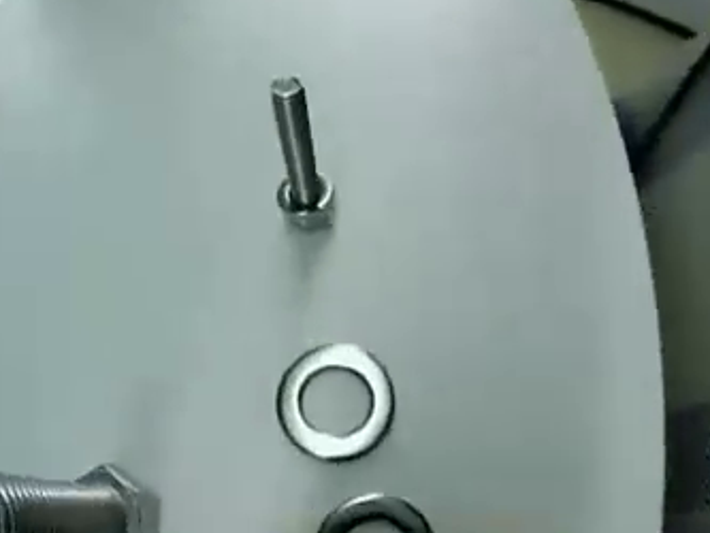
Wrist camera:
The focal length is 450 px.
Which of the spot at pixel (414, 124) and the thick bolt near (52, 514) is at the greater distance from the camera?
That would be the spot at pixel (414, 124).
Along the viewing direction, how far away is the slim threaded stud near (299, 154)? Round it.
Looks like 13 centimetres.
